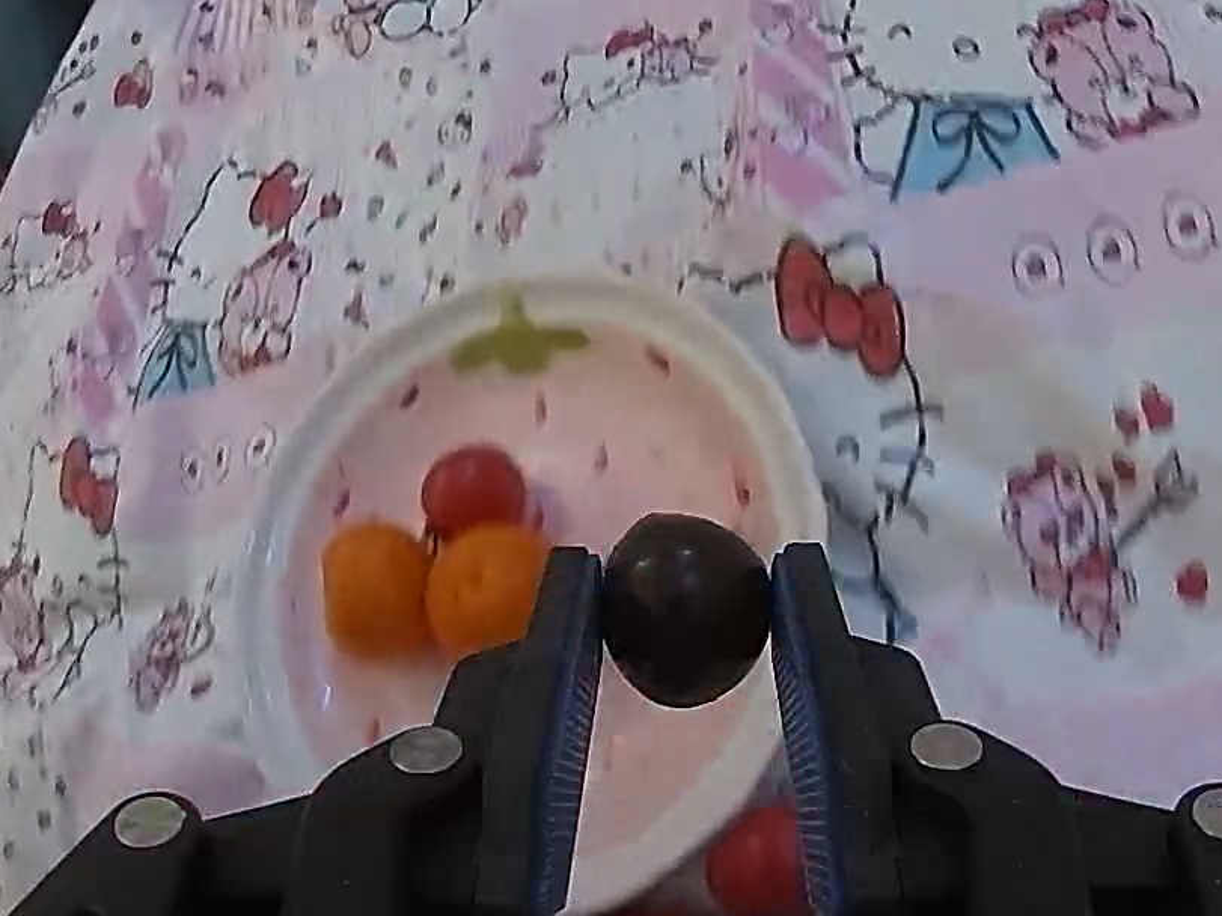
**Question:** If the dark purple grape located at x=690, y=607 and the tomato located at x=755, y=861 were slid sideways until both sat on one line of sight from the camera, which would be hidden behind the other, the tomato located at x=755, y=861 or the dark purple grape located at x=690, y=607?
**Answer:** the tomato

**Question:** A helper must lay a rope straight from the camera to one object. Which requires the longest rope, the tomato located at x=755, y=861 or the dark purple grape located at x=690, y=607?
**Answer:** the tomato

